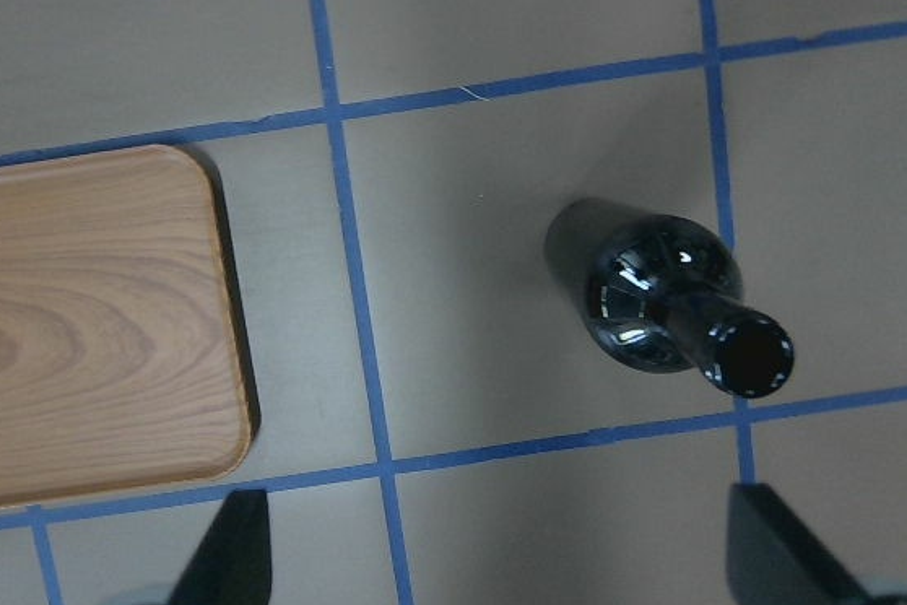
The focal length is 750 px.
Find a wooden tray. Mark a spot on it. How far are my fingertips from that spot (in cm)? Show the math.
Where the fingertips would meet: at (493, 505), depth ≈ 16.0 cm
Wooden tray: at (78, 355), depth ≈ 49.8 cm
Forward = object depth − fingertip depth = 49.8 − 16.0 = 33.8 cm
Right of the fingertips ≈ -25.0 cm
Down from the fingertips ≈ 2.4 cm
Distance = √(forward² + right² + down²) = √(33.8² + (-25.0)² + 2.4²) = 42.1 cm
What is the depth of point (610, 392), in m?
0.501
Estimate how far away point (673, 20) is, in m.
0.472
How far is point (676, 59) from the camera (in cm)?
47.5
